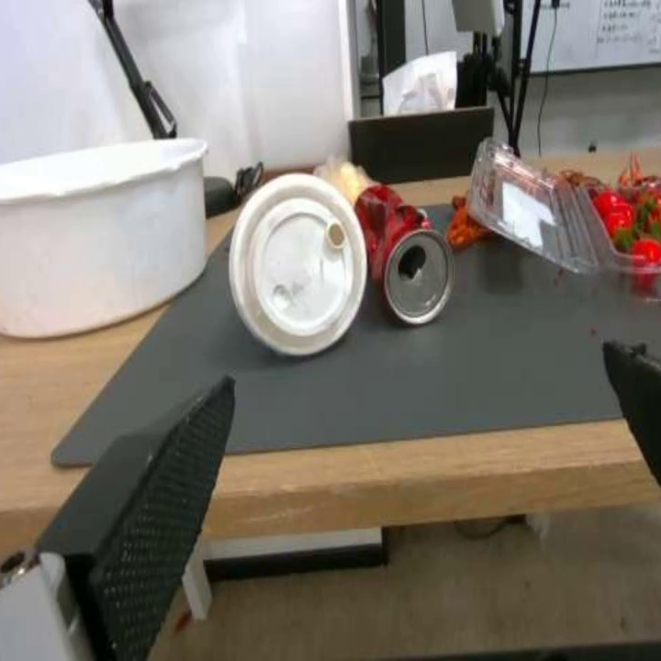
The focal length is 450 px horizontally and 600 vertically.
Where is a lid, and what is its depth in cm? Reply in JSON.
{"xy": [297, 253], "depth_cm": 28.2}
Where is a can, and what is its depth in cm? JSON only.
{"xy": [408, 255], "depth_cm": 31.6}
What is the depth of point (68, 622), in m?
0.064
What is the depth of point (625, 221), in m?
0.401
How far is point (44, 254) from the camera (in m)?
0.327
